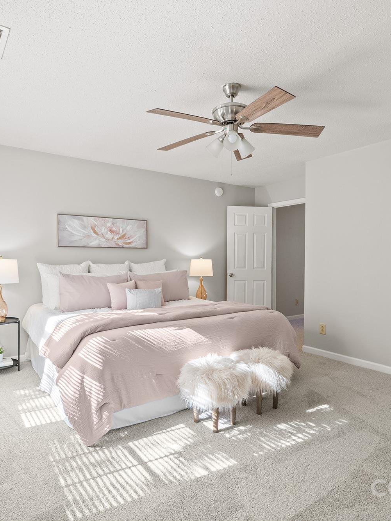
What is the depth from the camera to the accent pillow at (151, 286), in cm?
397.1
